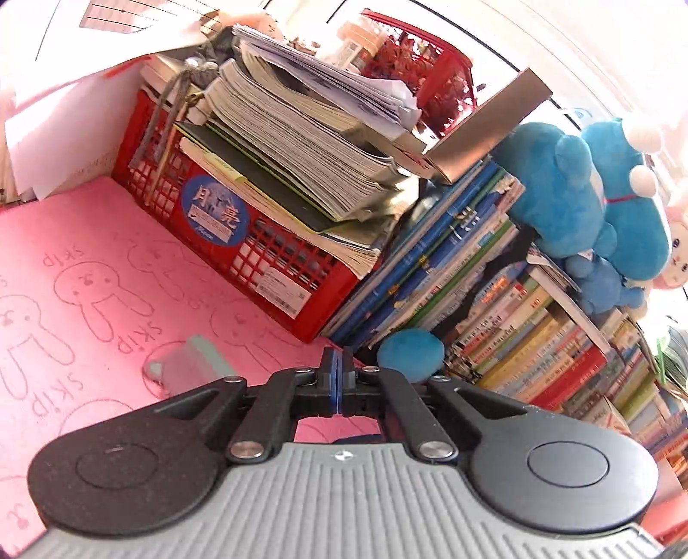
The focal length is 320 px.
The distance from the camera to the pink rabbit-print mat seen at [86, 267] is 23.5 cm.
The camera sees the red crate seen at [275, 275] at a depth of 34.8 cm.
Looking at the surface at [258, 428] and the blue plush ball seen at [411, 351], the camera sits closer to the surface at [258, 428].
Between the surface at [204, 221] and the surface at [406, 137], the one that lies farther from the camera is the surface at [204, 221].
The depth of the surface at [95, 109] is 24.9 cm.
